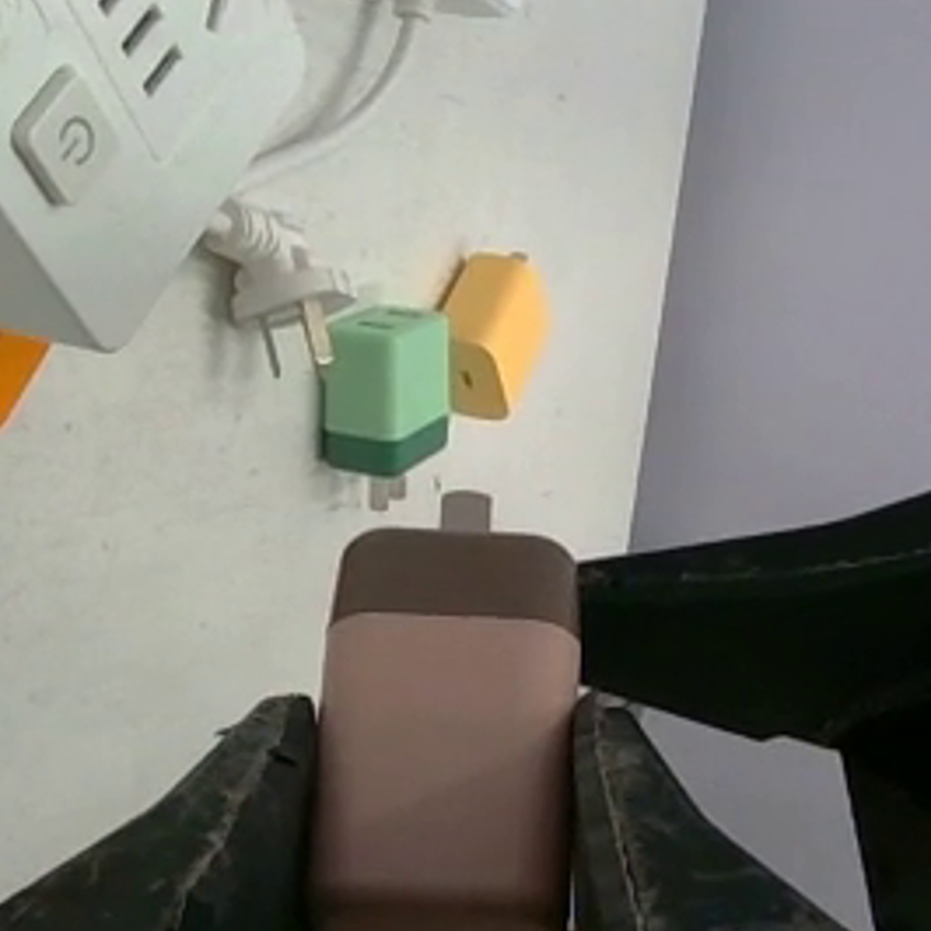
### Ignore everything else; how wide is the green plug?
Approx. 1.6 inches

